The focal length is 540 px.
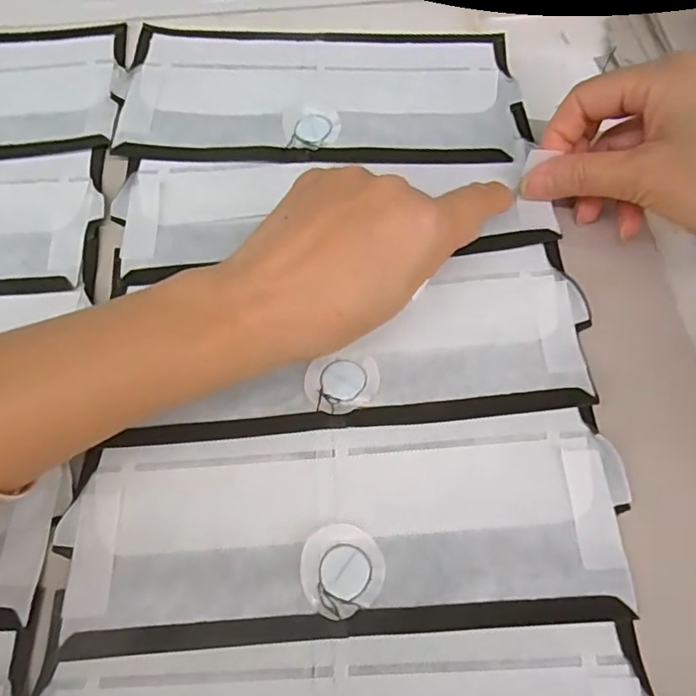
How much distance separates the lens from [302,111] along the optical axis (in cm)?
32.2

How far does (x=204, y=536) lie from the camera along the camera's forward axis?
9.30 inches

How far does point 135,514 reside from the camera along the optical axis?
0.783ft

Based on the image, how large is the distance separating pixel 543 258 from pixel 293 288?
143 mm

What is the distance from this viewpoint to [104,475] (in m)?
0.246

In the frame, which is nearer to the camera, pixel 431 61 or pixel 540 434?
pixel 540 434

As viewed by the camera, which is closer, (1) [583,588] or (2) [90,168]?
(1) [583,588]

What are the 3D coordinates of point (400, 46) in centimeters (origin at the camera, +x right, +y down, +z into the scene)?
(3.4, -19.5, 34.7)

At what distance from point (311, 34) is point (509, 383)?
0.265m

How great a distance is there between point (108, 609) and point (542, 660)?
0.580ft

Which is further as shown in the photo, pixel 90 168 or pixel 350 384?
pixel 90 168

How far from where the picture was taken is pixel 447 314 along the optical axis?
0.274 meters

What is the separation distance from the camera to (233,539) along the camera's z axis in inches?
9.30

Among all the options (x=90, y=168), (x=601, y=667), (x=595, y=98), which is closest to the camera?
(x=601, y=667)

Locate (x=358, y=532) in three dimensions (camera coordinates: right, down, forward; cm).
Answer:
(0.5, 8.1, 23.5)

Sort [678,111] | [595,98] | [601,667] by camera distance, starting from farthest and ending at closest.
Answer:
[595,98]
[678,111]
[601,667]

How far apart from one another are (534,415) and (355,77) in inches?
9.15

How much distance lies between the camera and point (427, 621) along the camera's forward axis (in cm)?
21.8

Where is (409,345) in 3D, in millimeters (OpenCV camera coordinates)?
(31, -1, 268)

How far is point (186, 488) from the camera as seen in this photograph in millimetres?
245

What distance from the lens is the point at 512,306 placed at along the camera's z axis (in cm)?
27.4

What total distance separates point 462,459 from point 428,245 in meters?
0.097

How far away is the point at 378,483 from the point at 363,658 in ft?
0.227
